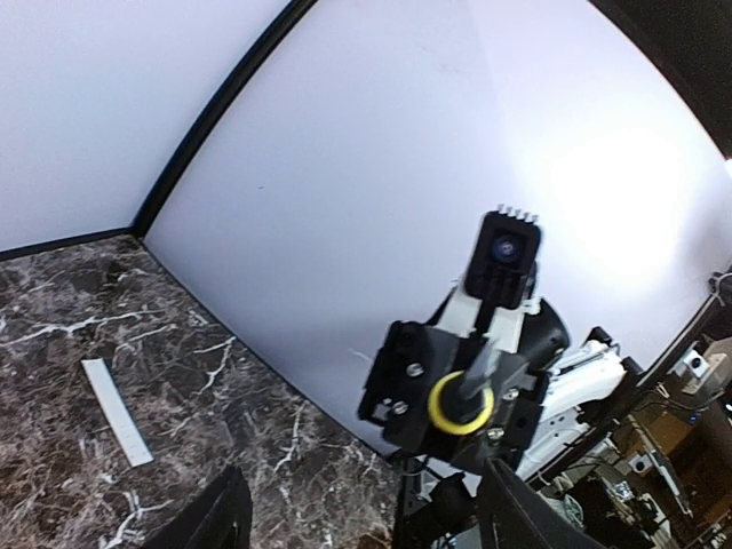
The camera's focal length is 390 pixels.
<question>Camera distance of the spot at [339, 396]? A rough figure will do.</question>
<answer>Roughly 76 centimetres from the viewpoint.</answer>
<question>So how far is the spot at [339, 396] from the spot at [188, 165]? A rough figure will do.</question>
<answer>About 56 centimetres.</answer>
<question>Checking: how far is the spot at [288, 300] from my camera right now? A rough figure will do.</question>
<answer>Its depth is about 74 centimetres.</answer>
